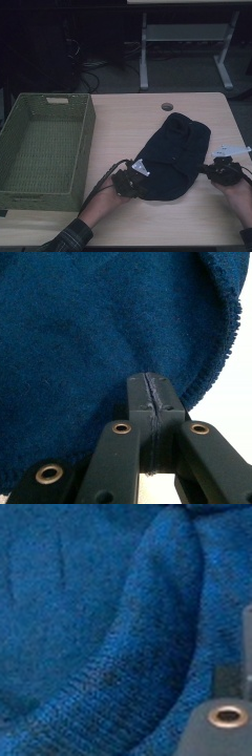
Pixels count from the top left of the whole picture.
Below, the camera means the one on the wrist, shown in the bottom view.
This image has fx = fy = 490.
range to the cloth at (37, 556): 19.1 cm
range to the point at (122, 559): 18.1 cm
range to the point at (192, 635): 15.8 cm
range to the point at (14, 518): 20.4 cm
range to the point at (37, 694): 16.4 cm
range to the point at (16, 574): 19.0 cm
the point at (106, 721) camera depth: 13.0 cm
